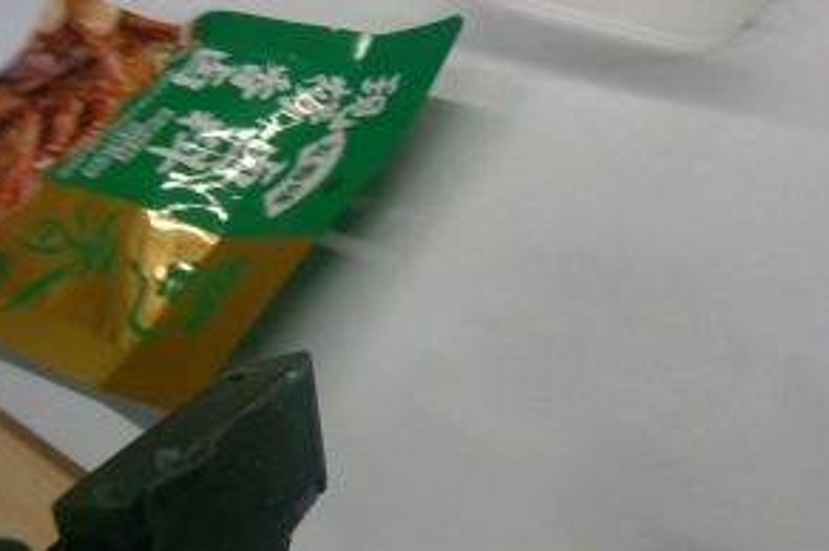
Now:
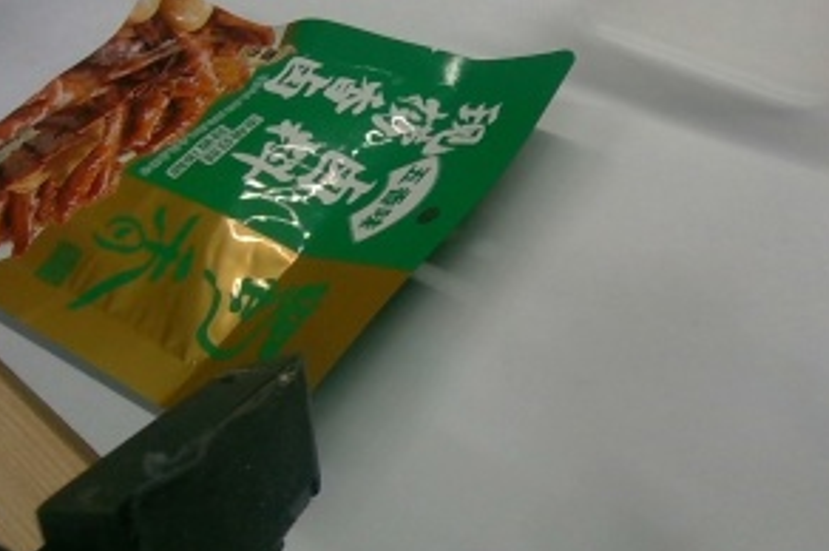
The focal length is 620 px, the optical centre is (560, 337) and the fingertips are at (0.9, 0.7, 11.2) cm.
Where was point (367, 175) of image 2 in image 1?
[279, 156]
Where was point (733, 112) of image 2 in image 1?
[626, 62]
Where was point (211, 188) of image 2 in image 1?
[128, 183]
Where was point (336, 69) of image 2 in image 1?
[241, 57]
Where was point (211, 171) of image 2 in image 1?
[127, 167]
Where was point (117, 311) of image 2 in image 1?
[51, 307]
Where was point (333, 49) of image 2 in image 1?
[239, 39]
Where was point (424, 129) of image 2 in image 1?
[330, 106]
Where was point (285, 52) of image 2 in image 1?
[192, 46]
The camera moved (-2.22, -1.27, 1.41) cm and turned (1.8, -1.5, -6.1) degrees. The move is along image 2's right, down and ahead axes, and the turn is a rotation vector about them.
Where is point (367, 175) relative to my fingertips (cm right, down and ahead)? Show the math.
Match in image 1: (279, 156)
Lens distortion: small
Without the rotation = (279, 156) rotated by (-1.8, 1.5, 6.1) degrees = (320, 151)
Shift in x = 320 - 367 = -47 px
Pixels from centre = 320 - 560 = -240 px
Depth = (focal length * move right - pixels from centre * move ahead) / shift = (620 * (-2.22) - (-240) * 1.41) / (-47) = (-1376.4 - (-338.4)) / (-47) = -1038 / (-47) = 22.1 cm
Right of the camera = (x - centre x) * depth / focal length = (367 - 560) * 22.1 / 620 = -6.9 cm
Down from the camera = (y - centre y) * depth / focal length = (175 - 337) * 22.1 / 620 = -5.8 cm
Offset = (right, down, depth) - fingertips = (-6.9, -5.8, 22.1) - (0.9, 0.7, 11.2) = (-7.8, -6.5, 10.9) cm
Would closing now pinch that exact spot? no
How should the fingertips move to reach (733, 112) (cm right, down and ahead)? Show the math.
Match in image 1: (626, 62)
Lens distortion: small
Without the rotation = (626, 62) rotated by (-1.8, 1.5, 6.1) degrees = (669, 93)
Shift in x = 669 - 733 = -64 px
Pixels from centre = 669 - 560 = 109 px
Depth = (focal length * move right - pixels from centre * move ahead) / shift = (620 * (-2.22) - 109 * 1.41) / (-64) = (-1376.4 - 153.69) / (-64) = -1530.09 / (-64) = 23.9 cm
Right of the camera = (x - centre x) * depth / focal length = (733 - 560) * 23.9 / 620 = 6.7 cm
Down from the camera = (y - centre y) * depth / focal length = (112 - 337) * 23.9 / 620 = -8.7 cm
Offset = (right, down, depth) - fingertips = (6.7, -8.7, 23.9) - (0.9, 0.7, 11.2) = (5.8, -9.4, 12.7) cm
Would closing now pinch that exact spot? no
